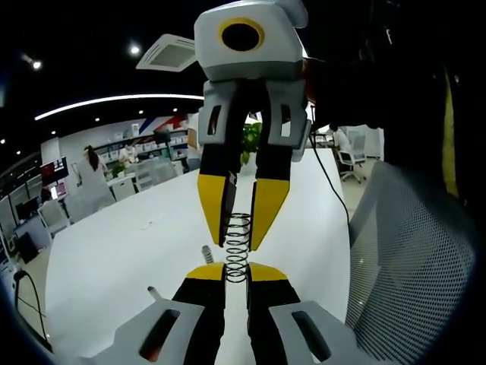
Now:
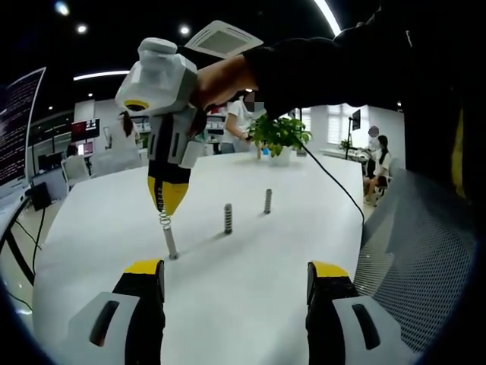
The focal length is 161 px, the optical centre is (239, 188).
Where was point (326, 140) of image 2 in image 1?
hidden
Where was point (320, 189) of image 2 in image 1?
[297, 192]
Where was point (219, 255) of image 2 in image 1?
hidden
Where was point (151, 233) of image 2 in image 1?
[139, 285]
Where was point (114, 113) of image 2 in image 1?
[79, 149]
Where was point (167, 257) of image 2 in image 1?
hidden
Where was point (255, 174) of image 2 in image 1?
hidden
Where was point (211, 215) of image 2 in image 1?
[192, 252]
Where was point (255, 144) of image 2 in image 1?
hidden
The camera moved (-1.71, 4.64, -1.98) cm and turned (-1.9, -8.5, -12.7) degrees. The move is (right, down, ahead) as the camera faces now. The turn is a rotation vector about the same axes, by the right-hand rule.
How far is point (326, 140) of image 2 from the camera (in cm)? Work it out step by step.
In image 1: hidden, so can't triangulate
Depth by eye ≈ 422.9 cm
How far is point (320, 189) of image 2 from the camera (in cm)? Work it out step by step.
In image 1: (297, 192)
Lens distortion: too large to triangulate
Depth by eye ≈ 54.8 cm
